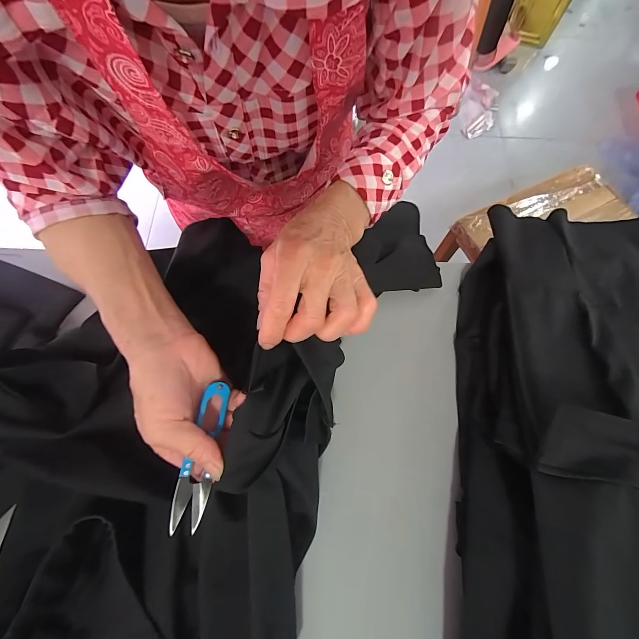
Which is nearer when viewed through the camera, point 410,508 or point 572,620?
point 572,620

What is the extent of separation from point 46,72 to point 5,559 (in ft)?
1.283

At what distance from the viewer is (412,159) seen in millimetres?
279

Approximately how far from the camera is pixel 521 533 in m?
0.240

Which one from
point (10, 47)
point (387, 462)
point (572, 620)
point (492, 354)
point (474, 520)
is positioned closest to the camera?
point (10, 47)

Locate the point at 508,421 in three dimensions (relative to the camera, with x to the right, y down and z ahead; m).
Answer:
(0.165, 0.089, 0.267)

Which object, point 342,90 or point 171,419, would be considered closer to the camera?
point 171,419

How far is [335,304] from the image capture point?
20.6 centimetres

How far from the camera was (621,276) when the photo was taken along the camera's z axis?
13.52 inches

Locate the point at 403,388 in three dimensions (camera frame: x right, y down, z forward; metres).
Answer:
(0.099, 0.081, 0.359)

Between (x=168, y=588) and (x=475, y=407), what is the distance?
0.306m

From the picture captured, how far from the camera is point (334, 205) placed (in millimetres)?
250

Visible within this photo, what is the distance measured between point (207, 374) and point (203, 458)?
0.192 feet

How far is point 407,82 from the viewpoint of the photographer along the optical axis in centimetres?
23.7

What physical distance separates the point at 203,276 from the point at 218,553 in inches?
10.53

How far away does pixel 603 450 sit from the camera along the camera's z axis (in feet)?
0.751

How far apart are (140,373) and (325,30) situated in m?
0.248

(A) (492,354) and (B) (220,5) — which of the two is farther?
(A) (492,354)

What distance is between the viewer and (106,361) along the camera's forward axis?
27.7cm

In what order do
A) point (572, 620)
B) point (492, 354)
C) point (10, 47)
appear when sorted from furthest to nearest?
point (492, 354) → point (572, 620) → point (10, 47)

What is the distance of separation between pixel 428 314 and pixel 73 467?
0.376m

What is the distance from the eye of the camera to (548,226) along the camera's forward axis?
0.385 meters

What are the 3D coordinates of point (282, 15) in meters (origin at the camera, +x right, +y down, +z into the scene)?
(-0.022, -0.179, 0.180)
